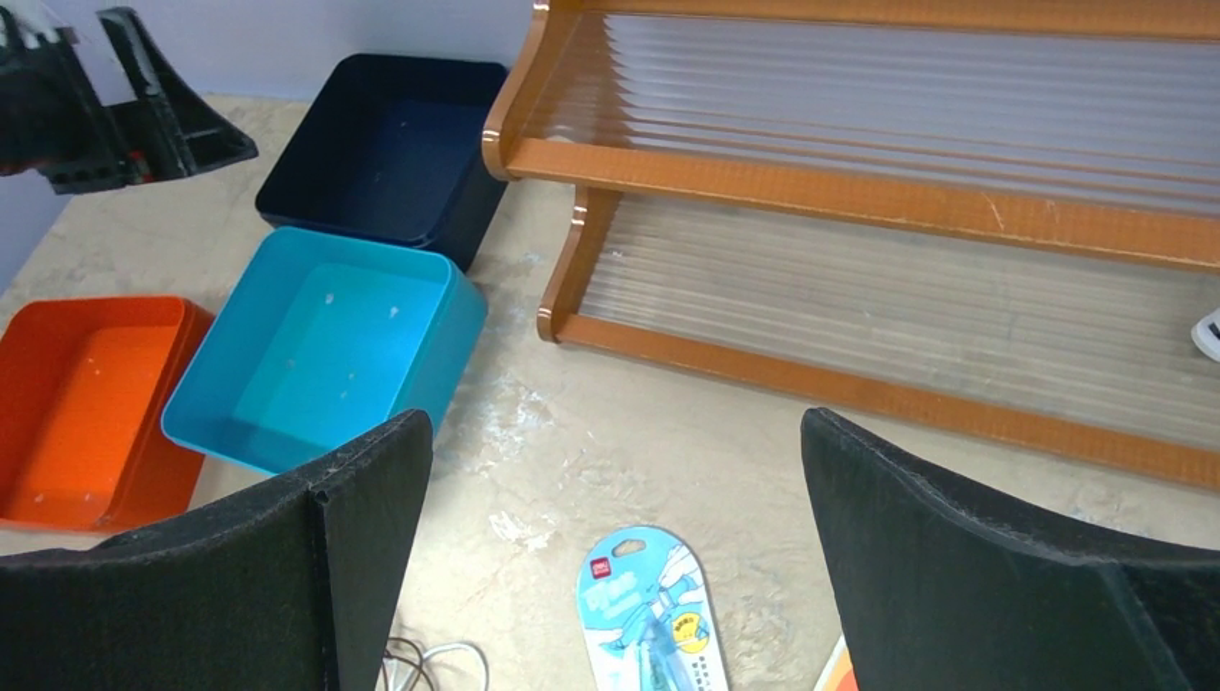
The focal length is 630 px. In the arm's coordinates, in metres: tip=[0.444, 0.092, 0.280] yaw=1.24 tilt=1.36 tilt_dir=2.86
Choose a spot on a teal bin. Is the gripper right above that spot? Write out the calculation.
Teal bin: at (341, 339)
Where the gripper would land: (715, 569)
Error right in the picture ≈ -0.292 m
Error up in the picture ≈ 0.186 m
Picture right, in the arm's axes = (cos(yaw), sin(yaw)) = (cos(1.24), sin(1.24)) = (0.325, 0.946)
Picture up, in the arm's axes = (-sin(yaw), cos(yaw)) = (-0.946, 0.325)
Move = error right × picture right + error up × picture up = -0.292 × (0.325, 0.946) + 0.186 × (-0.946, 0.325) = (-0.271, -0.216) m
Target = tip + move = (0.444, 0.092) + (-0.271, -0.216) = (0.173, -0.124) m
Length of the move = √((-0.271)² + (-0.216)²) = 0.347 m
Lined up (within 0.02 m)? 0.347 ≥ 0.02, so no
